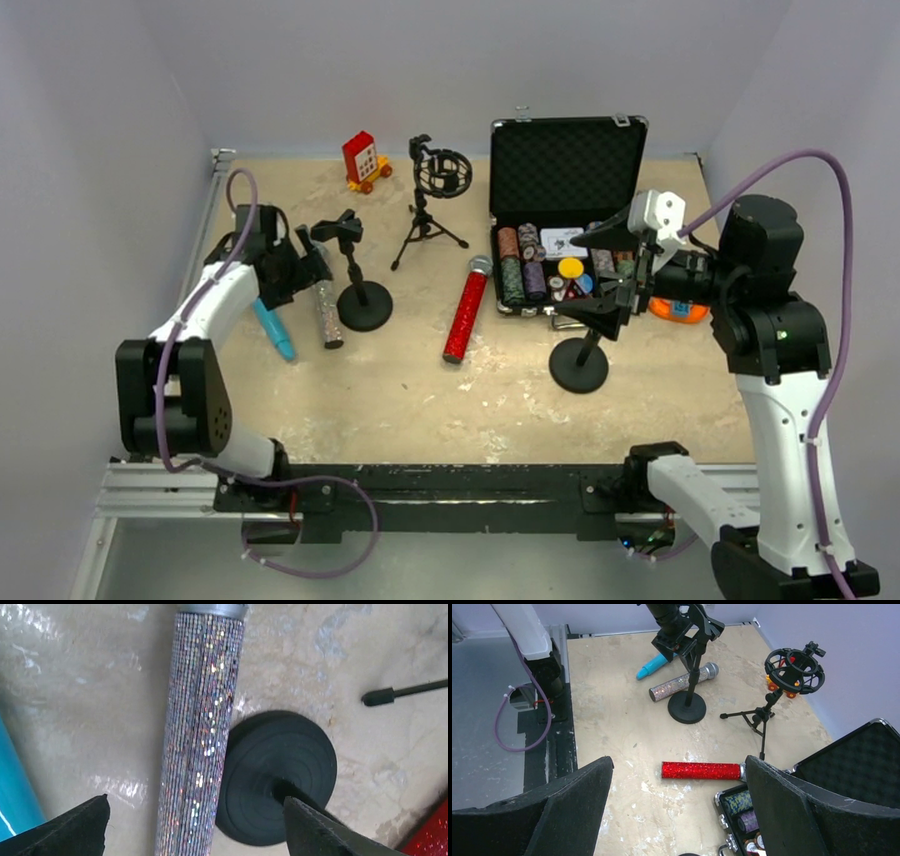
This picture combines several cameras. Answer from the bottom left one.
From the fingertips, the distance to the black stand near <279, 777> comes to 0.101 m.
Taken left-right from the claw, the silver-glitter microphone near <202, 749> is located 0.002 m right.
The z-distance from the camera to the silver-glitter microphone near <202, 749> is 0.178 m.
